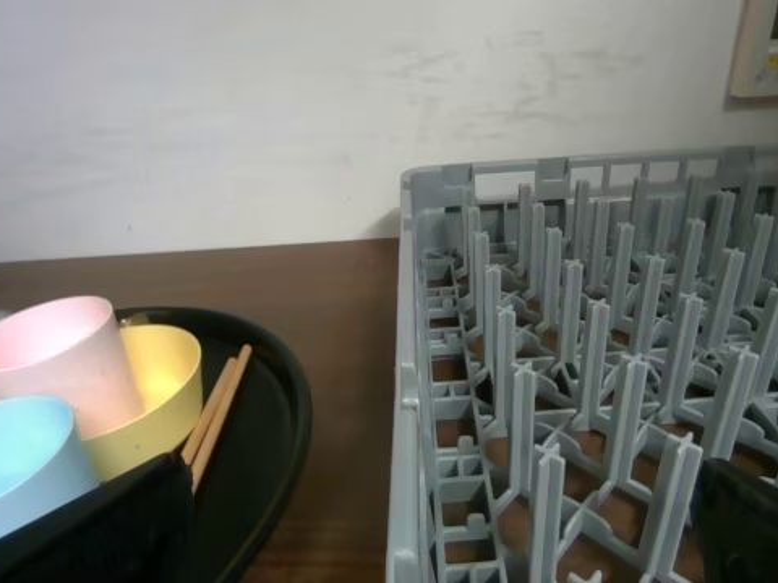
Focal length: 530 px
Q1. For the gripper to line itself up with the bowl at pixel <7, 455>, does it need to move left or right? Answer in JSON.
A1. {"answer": "left"}

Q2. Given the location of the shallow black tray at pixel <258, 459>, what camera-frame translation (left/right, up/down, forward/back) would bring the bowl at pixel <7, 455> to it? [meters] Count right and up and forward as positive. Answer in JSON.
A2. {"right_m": 0.100, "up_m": -0.023, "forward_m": 0.069}

